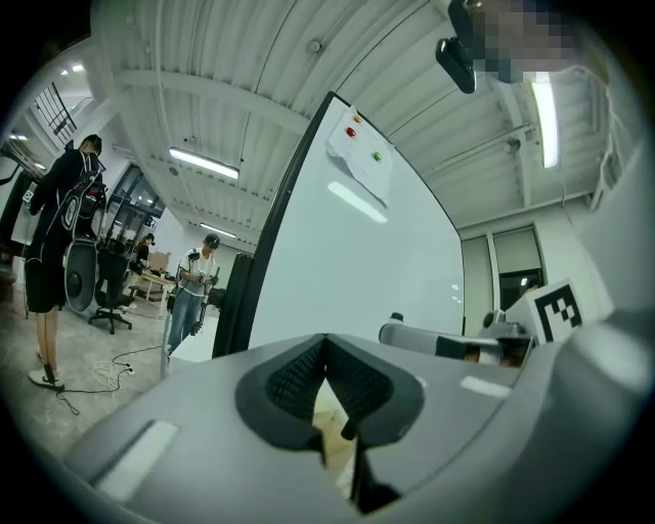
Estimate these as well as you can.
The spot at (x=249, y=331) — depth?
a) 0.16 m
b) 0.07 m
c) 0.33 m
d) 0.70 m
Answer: a) 0.16 m
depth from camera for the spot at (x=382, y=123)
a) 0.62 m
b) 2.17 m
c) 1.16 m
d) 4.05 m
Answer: c) 1.16 m
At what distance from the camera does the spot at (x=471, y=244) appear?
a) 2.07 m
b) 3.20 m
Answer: a) 2.07 m
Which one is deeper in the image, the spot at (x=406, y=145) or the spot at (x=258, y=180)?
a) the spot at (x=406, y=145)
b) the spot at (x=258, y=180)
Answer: b) the spot at (x=258, y=180)
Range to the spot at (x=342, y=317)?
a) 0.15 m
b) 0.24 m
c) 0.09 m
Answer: b) 0.24 m
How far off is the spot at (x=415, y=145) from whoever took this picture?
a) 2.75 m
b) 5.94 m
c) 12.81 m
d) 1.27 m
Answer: d) 1.27 m
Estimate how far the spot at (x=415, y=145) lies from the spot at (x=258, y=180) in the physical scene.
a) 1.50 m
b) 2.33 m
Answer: b) 2.33 m
